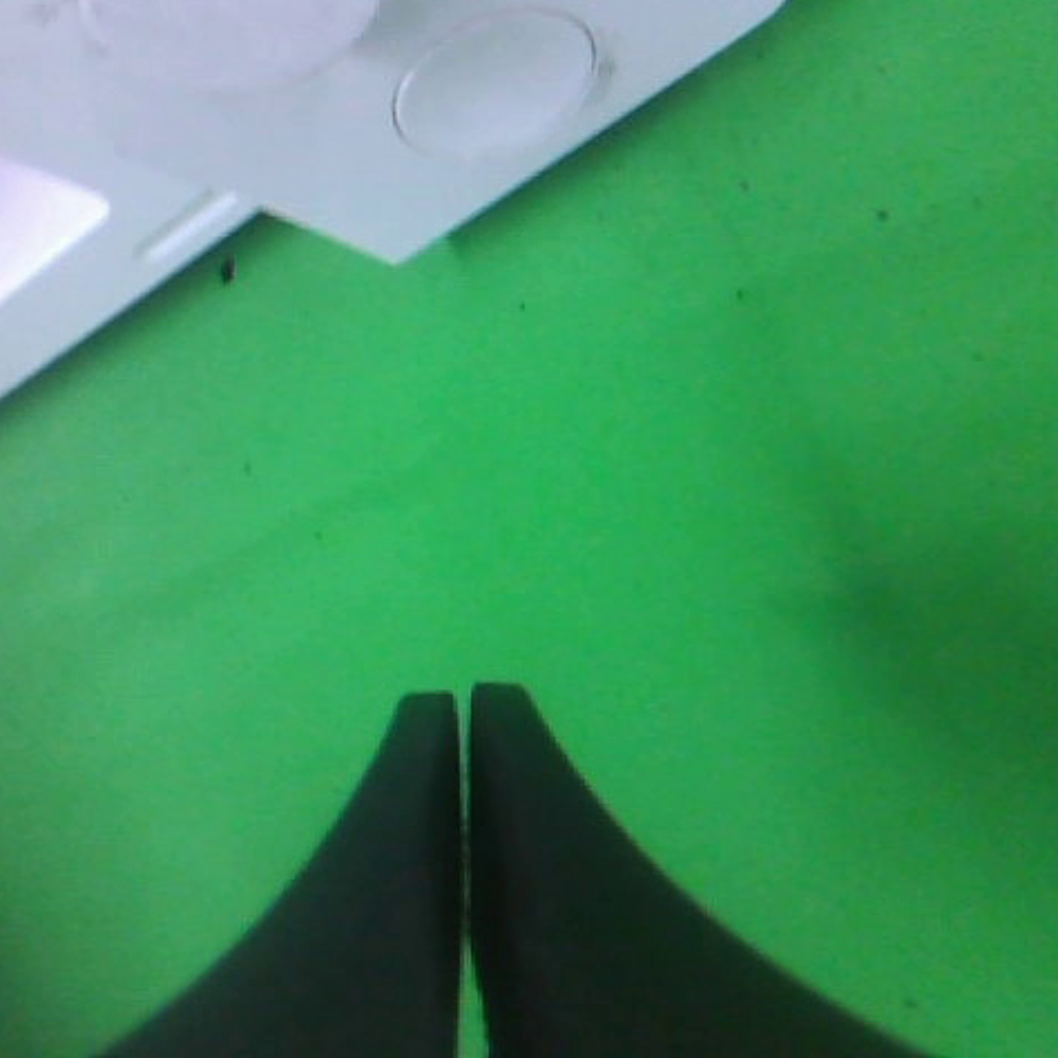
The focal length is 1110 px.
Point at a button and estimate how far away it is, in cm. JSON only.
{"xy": [512, 74], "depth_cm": 17.2}
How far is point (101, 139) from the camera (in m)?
0.17
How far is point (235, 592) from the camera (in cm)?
27.1
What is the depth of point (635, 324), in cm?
21.8
